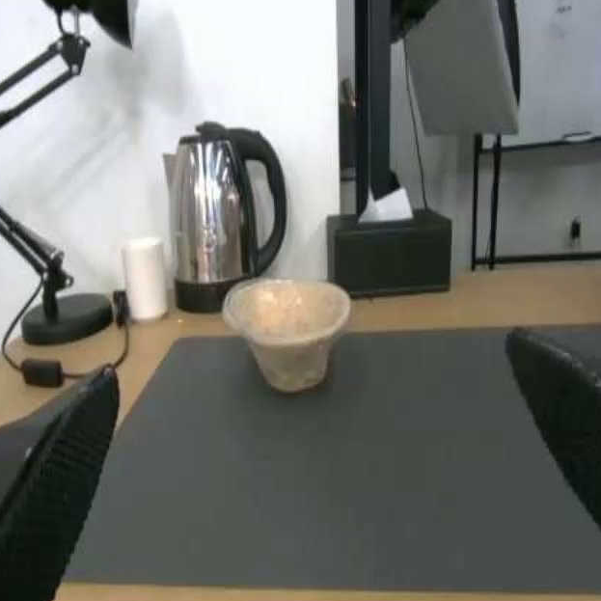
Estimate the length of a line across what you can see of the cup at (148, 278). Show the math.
True span ≈ 6.3 cm
Opposite edges: (125, 280), (165, 278)
Apparent span = √((165 - 125)² + (280 - 278)²) = 40 px
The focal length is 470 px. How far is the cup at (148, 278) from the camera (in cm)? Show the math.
Depth = focal length · true span / apparent span = 470 · 6.3 / 40 = 74.0 cm
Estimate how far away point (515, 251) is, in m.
2.963
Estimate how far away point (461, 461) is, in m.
0.383
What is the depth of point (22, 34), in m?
0.846
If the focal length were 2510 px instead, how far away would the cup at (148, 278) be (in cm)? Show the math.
Depth = focal length · true span / apparent span = 2510 · 6.3 / 40 = 395.3 cm
